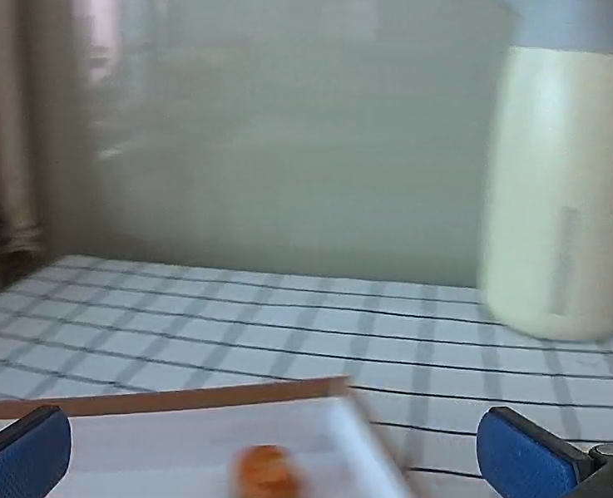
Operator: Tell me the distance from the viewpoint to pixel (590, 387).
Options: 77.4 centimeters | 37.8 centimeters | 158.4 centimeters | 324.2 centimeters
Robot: 37.8 centimeters
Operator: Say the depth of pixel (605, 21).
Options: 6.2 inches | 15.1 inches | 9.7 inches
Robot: 15.1 inches
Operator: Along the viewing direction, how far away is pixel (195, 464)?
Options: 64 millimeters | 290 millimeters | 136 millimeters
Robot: 290 millimeters
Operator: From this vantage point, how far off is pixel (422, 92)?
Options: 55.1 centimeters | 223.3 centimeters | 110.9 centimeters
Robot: 55.1 centimeters
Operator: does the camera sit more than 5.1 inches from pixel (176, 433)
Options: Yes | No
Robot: Yes
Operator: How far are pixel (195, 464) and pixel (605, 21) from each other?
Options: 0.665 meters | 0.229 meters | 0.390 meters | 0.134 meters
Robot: 0.390 meters
